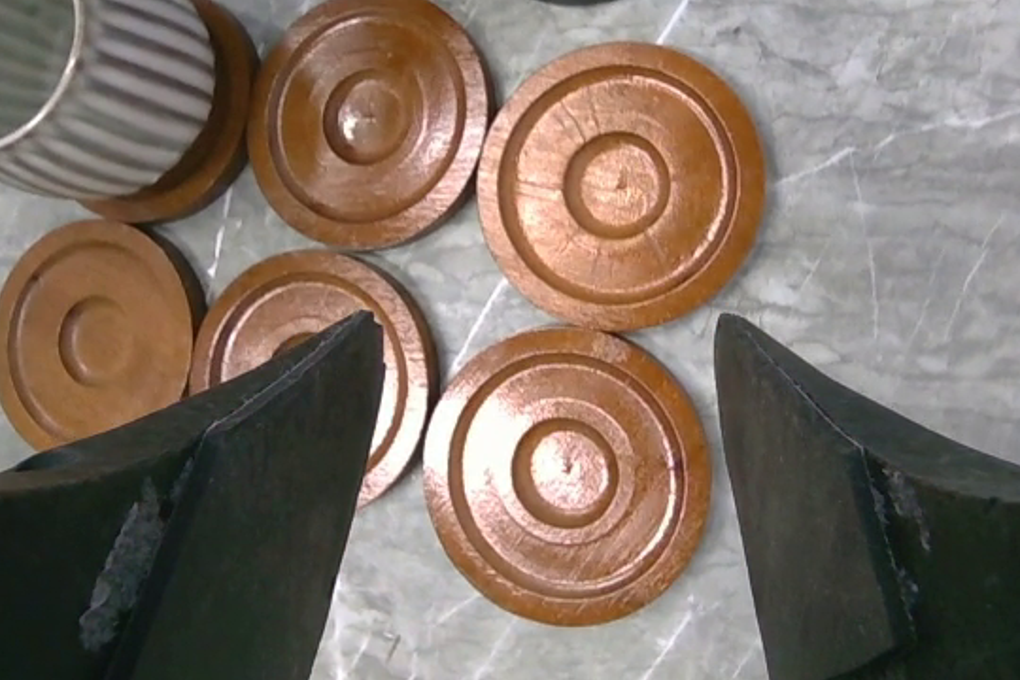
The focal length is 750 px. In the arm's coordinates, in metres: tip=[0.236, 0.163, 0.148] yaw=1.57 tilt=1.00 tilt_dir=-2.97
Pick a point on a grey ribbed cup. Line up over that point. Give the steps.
Grey ribbed cup: at (82, 51)
Where the gripper would land: (651, 322)
Offset right in the image ≈ -0.179 m
Offset up in the image ≈ 0.090 m
Image right, in the arm's axes = (cos(yaw), sin(yaw)) = (cos(1.57), sin(1.57)) = (0.001, 1.000)
Image up, in the arm's axes = (-sin(yaw), cos(yaw)) = (-1.000, 0.001)
Move = offset right × image right + offset up × image up = -0.179 × (0.001, 1.000) + 0.090 × (-1.000, 0.001) = (-0.090, -0.179) m
Target = tip + move = (0.236, 0.163) + (-0.090, -0.179) = (0.146, -0.016) m
Distance to move = √((-0.090)² + (-0.179)²) = 0.200 m
Lined up before moving (within 0.02 m)? 0.200 ≥ 0.02, so no
